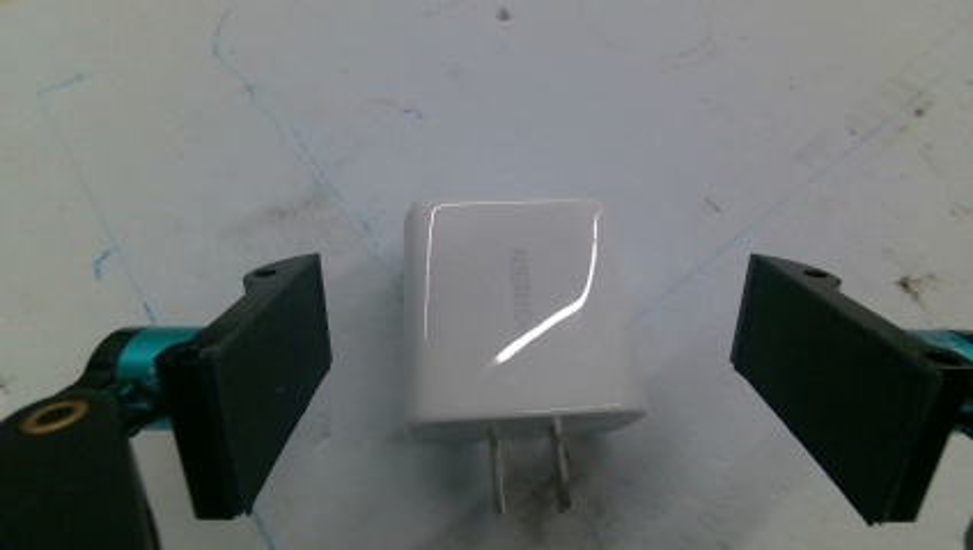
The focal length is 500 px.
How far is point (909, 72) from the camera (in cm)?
18.3
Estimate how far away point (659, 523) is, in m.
0.109
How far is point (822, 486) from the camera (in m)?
0.115
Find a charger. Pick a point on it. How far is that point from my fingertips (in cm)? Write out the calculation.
Where the fingertips would meet: pixel (529, 308), depth ≈ 11.4 cm
Charger: pixel (522, 360), depth ≈ 9.5 cm
Forward = object depth - fingertip depth = 9.5 - 11.4 = -1.9 cm
Right of the fingertips ≈ -0.3 cm
Down from the fingertips ≈ 0.9 cm
Straight-line distance = √(forward² + right² + down²) = √((-1.9)² + (-0.3)² + 0.9²) = 2.1 cm
